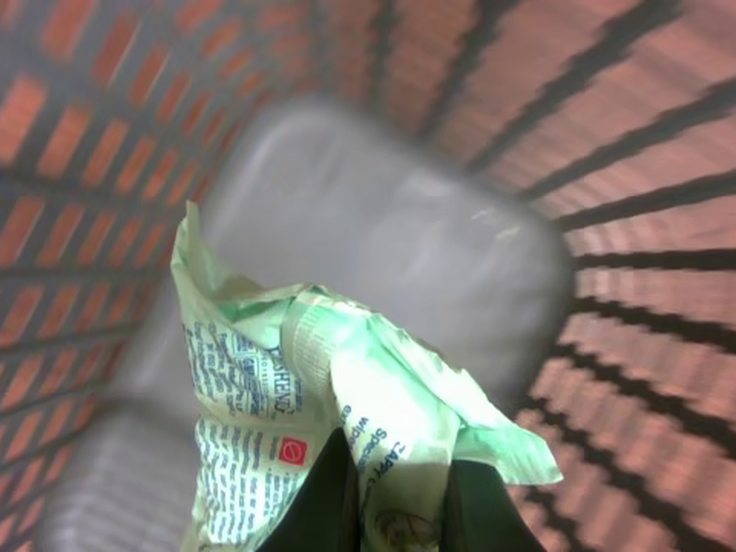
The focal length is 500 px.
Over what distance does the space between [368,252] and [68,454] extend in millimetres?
219

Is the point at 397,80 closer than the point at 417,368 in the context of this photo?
No

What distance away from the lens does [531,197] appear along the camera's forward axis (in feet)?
0.93

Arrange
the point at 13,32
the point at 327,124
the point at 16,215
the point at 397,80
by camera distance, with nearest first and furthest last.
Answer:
the point at 13,32 < the point at 16,215 < the point at 397,80 < the point at 327,124

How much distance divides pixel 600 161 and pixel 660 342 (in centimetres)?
8.8

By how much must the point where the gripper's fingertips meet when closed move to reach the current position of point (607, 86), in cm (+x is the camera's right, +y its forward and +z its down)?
(7.6, 6.5, -9.6)

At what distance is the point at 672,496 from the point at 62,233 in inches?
10.15

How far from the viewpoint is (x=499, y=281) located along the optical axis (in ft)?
1.05

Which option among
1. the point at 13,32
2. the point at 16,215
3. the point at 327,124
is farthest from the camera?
the point at 327,124

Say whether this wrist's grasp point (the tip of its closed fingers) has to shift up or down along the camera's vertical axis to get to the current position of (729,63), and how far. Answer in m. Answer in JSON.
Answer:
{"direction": "up", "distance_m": 0.090}

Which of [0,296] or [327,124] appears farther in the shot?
[327,124]

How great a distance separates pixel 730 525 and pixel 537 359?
0.515 ft

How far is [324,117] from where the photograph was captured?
0.31 metres

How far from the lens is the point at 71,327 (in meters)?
0.24

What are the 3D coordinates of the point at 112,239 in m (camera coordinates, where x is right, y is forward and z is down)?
(-0.120, 0.239, -0.017)

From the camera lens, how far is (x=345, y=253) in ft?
1.05

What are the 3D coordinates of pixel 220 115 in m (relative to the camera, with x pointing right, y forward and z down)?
(-0.079, 0.270, -0.086)

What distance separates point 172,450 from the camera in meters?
0.32

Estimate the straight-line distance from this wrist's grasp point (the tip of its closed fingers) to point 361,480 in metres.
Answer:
0.02

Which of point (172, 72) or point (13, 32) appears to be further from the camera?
point (172, 72)

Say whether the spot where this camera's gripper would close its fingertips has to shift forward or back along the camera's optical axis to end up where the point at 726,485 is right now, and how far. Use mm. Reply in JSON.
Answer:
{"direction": "forward", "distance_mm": 68}

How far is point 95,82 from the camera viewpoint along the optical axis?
0.583ft

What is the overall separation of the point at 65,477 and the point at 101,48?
0.26 m

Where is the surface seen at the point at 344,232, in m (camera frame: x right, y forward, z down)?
(-0.015, 0.320, -0.028)

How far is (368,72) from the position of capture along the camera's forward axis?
25.0 cm

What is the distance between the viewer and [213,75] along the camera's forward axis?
23.9 cm

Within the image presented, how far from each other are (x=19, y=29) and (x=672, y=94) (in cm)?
19.0
